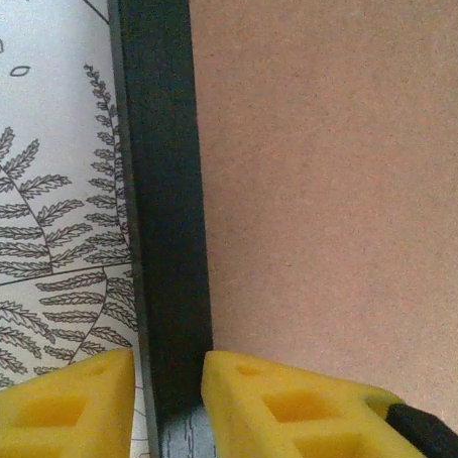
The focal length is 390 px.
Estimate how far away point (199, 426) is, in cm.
9.5
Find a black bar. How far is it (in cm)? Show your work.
Pixel: (148, 10)
Opposite edges: (130, 223), (203, 218)
Apparent size = sqrt((203 - 130)**2 + (223 - 218)**2) = 73 px
Real size ~ 1.6 cm
Depth = focal length * real size / apparent size = 390 * 1.6 / 73 = 8.5 cm
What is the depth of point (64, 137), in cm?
9.2
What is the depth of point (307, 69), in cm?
10.2
